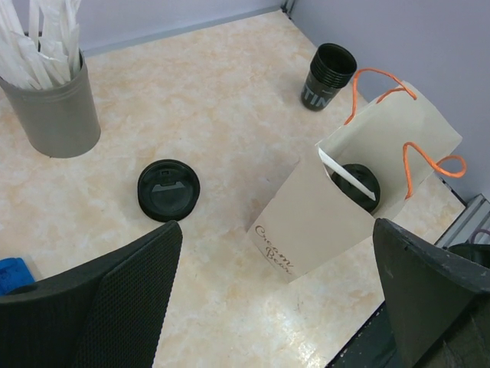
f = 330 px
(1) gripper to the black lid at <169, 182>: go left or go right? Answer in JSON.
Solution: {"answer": "left"}
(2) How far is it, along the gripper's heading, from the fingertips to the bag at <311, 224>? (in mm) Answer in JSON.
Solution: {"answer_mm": 144}
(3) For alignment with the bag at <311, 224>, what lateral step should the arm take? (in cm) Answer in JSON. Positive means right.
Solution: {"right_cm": 4.1}
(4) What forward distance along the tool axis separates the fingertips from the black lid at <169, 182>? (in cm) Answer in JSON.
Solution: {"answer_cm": 25.5}
